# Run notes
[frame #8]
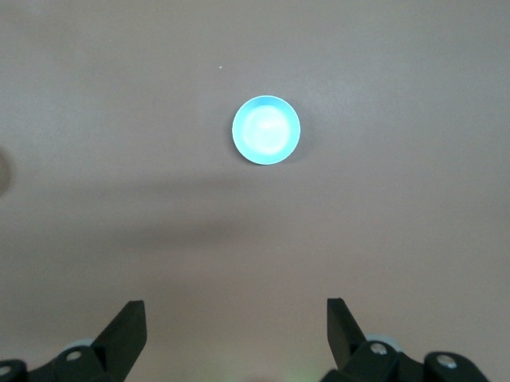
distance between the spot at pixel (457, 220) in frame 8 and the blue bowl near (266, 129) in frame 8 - 42 centimetres
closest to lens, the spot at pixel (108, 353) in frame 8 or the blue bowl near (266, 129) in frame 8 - the spot at pixel (108, 353) in frame 8
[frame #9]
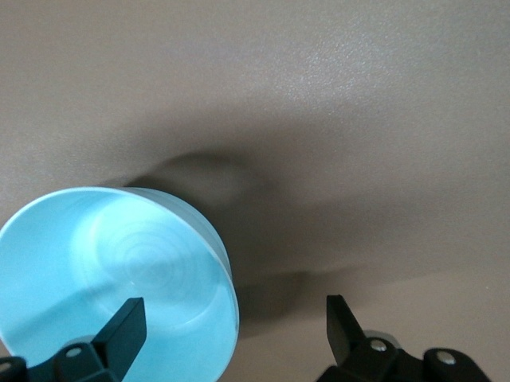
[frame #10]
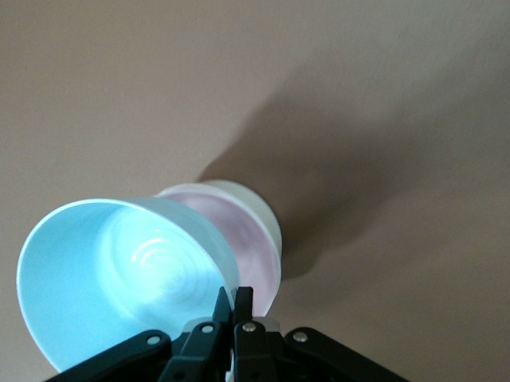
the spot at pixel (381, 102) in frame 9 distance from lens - 15 centimetres
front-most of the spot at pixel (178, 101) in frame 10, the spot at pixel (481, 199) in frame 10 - the spot at pixel (481, 199) in frame 10
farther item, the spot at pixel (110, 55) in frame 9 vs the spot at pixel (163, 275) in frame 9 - the spot at pixel (163, 275) in frame 9
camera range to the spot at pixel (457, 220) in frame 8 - 61 centimetres
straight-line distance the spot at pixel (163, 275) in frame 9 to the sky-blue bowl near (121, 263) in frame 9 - 3 centimetres
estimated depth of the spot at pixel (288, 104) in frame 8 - 55 centimetres
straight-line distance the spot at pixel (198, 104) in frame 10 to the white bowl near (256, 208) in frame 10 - 9 centimetres
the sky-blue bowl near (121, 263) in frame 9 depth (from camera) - 18 centimetres
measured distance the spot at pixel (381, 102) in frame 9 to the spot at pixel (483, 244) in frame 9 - 10 centimetres
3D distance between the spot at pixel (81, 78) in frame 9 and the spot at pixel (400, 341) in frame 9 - 23 centimetres
